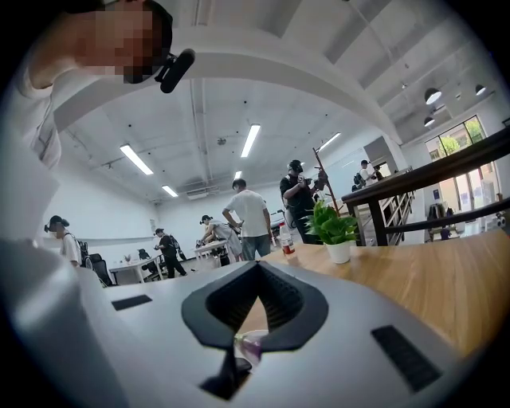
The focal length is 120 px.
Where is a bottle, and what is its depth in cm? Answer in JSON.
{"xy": [288, 245], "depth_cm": 67.3}
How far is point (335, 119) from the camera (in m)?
3.77
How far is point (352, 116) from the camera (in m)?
3.51
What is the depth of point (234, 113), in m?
2.80
